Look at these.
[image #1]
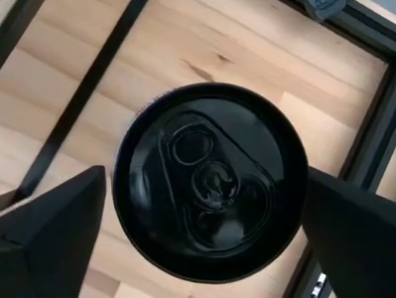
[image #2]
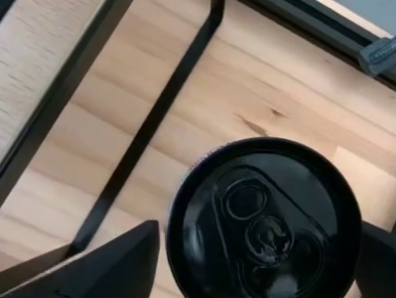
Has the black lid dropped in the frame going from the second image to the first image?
no
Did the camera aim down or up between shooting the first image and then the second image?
up
